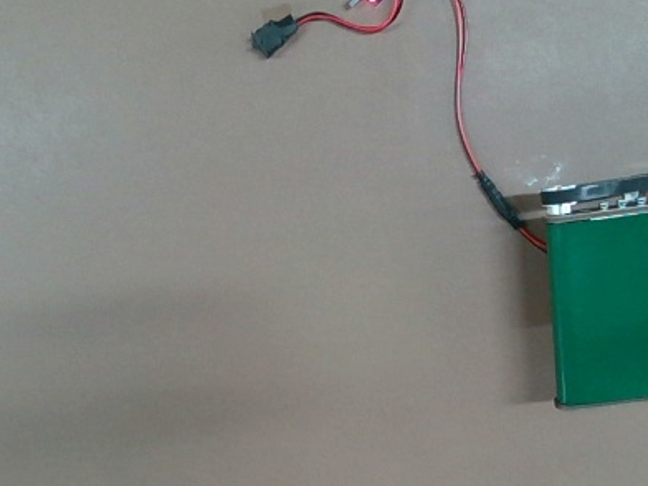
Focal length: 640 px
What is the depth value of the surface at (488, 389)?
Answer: approximately 57.1 cm
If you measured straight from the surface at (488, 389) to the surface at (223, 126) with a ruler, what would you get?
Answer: approximately 32.9 cm
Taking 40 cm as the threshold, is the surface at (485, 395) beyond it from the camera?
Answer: yep
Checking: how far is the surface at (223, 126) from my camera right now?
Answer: approximately 54.9 cm
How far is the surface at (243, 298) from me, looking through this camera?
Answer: approximately 56.7 cm
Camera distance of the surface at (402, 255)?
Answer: approximately 55.8 cm
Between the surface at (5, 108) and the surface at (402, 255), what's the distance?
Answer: approximately 35.6 cm
